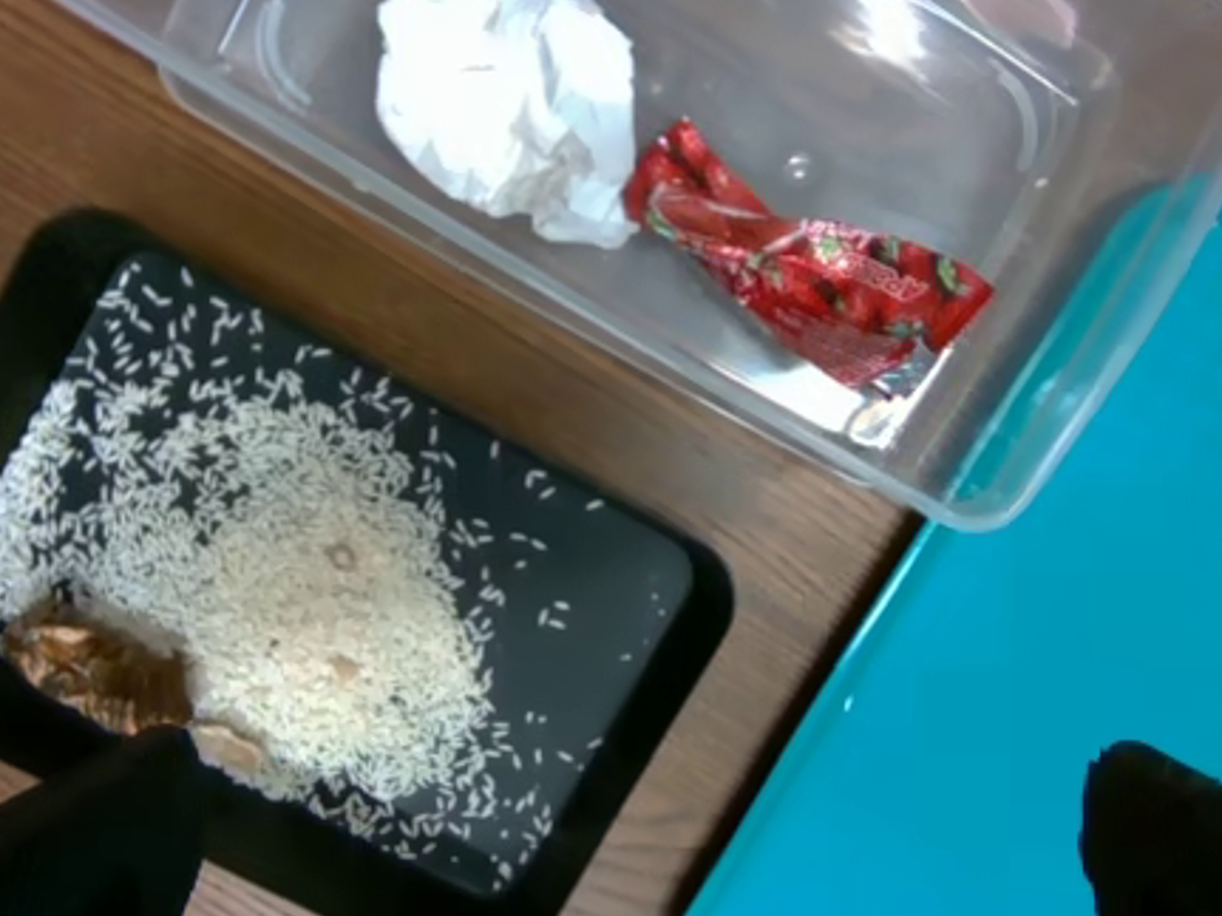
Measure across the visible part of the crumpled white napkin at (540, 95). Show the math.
Real size ≈ 8.6 cm
Endpoints: (375, 95), (633, 95)
Apparent size = 633 − 375 = 258 px
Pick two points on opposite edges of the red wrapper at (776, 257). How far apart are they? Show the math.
Real size ≈ 12.3 cm
Endpoints: (631, 183), (949, 347)
Apparent size = √((949 − 631)² + (347 − 183)²) = 358 px
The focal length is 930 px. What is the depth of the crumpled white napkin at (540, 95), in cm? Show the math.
Depth = focal length × real size / apparent size = 930 × 8.6 / 258 = 31.0 cm
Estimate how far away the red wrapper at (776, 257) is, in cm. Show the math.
Depth = focal length × real size / apparent size = 930 × 12.3 / 358 = 32.0 cm
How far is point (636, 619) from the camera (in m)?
0.364
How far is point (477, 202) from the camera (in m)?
0.314
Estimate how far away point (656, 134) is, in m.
0.344
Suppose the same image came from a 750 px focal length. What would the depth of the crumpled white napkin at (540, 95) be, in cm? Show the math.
Depth = focal length × real size / apparent size = 750 × 8.6 / 258 = 25.0 cm
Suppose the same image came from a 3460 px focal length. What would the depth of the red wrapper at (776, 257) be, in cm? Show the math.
Depth = focal length × real size / apparent size = 3460 × 12.3 / 358 = 118.9 cm
